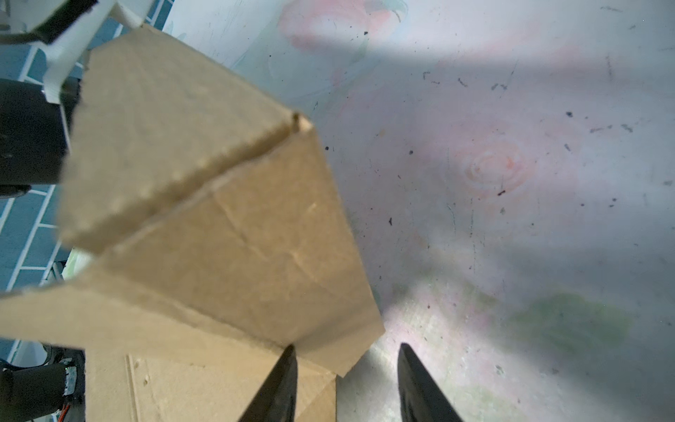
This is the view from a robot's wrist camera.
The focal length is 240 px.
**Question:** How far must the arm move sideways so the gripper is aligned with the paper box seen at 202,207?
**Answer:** The side offset from the fingertips to the paper box seen at 202,207 works out to 1.0 inches to the left.

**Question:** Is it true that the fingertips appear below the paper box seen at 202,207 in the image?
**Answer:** Yes.

